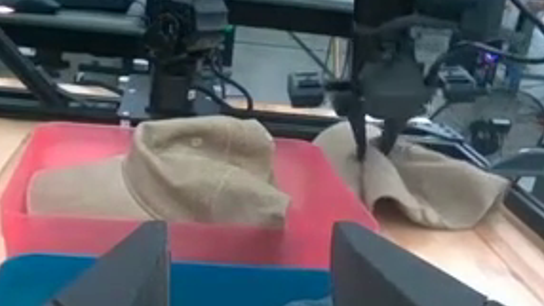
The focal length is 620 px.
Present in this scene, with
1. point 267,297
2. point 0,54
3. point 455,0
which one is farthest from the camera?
point 0,54

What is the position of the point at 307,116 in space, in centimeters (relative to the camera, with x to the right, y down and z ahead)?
(4.5, -4.9, 84.9)

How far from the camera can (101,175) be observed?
17.78 inches

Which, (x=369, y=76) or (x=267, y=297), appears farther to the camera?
(x=369, y=76)

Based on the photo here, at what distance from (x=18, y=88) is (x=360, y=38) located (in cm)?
46.4

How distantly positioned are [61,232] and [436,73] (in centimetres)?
36.7

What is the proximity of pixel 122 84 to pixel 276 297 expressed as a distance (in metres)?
0.56

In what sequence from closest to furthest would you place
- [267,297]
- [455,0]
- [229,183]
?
1. [267,297]
2. [229,183]
3. [455,0]

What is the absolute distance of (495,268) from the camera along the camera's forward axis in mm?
557

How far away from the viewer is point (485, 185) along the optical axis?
2.090 ft

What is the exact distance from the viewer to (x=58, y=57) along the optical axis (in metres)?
0.97

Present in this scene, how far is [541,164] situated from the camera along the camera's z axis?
735 mm

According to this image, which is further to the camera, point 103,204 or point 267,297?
point 103,204

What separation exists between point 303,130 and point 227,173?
14.99 inches

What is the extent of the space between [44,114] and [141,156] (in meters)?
0.35

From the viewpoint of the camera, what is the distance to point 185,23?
0.69 meters

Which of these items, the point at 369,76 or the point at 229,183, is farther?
the point at 369,76

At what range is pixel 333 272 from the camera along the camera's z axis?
10.6 centimetres

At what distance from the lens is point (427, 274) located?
8.7 centimetres

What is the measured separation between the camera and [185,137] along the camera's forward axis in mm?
464

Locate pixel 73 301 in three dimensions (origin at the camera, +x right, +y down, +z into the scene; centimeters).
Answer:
(-2.4, 1.8, 7.1)

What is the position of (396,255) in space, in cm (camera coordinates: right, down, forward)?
(1.8, 1.5, 9.3)

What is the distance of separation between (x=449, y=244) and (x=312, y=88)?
19.3 centimetres
